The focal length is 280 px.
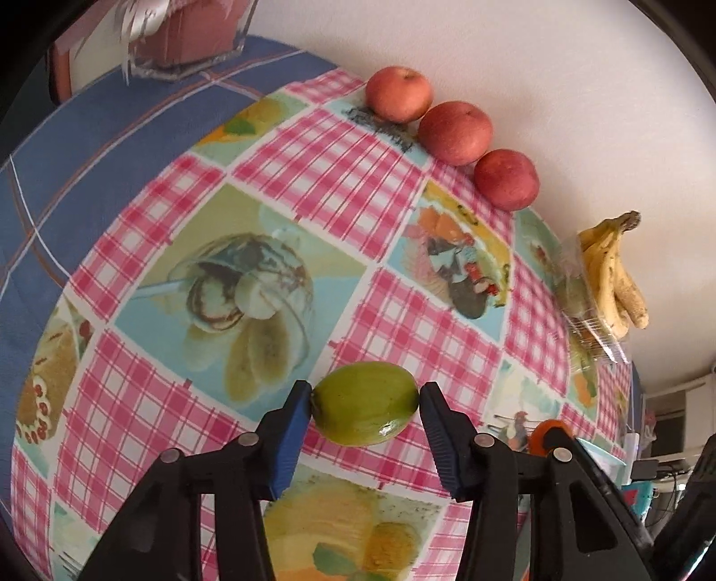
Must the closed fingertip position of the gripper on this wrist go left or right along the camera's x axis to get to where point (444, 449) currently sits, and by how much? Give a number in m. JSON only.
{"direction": "right", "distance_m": 0.027}

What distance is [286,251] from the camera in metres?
0.156

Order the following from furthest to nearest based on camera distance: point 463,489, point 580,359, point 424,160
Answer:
point 580,359 > point 424,160 > point 463,489

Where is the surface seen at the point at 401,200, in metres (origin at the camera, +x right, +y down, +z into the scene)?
(0.031, -0.089, 0.200)

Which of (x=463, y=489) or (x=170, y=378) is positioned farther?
(x=170, y=378)

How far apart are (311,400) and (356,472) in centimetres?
6.3

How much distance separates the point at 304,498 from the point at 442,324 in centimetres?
14.1

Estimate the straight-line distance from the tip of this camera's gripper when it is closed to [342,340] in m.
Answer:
0.034

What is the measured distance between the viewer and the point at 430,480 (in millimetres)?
153

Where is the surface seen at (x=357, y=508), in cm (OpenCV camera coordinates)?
(-0.3, 11.3, 13.0)

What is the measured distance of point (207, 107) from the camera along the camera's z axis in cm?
16.1

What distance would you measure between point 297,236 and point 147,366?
0.116 meters

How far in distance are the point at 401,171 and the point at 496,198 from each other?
0.383ft

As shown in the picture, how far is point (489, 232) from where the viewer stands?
0.798 feet

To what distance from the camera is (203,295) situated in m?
0.131

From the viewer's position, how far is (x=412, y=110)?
21.9 centimetres

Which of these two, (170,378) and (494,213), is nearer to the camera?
(170,378)

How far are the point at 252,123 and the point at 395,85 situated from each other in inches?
5.67

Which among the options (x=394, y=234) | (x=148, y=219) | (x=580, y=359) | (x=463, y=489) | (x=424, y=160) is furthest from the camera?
(x=580, y=359)

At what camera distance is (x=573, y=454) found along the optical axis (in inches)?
4.40

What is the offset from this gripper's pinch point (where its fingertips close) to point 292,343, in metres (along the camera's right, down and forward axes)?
(-0.037, -0.019, 0.014)

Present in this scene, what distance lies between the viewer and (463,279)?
0.204 metres

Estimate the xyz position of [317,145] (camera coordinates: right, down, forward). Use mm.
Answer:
(-35, -133, 185)

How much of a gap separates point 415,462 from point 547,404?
15.9 centimetres

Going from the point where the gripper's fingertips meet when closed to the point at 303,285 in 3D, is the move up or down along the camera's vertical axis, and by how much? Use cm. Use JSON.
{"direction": "up", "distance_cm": 5.1}

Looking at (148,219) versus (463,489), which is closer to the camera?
(463,489)

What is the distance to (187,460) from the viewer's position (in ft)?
0.205
